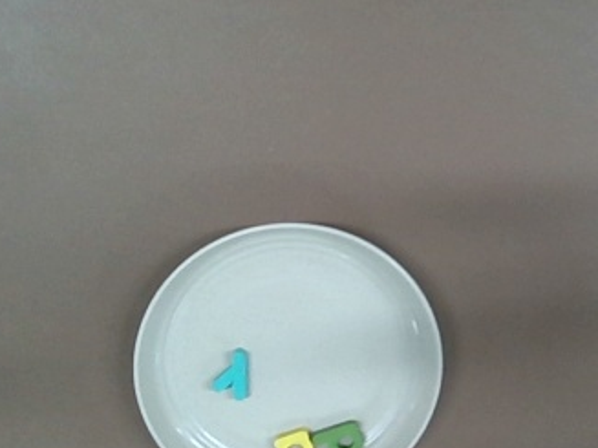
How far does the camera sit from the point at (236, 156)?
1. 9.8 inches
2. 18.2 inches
2. 18.2 inches
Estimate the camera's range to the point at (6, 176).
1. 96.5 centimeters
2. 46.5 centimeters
2. 46.5 centimeters
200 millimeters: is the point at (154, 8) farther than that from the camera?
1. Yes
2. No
1. Yes
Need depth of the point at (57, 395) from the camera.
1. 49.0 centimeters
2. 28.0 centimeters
1. 49.0 centimeters
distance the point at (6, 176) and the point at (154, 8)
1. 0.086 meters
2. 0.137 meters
2. 0.137 meters
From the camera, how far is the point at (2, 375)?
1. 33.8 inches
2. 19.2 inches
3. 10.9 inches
2. 19.2 inches
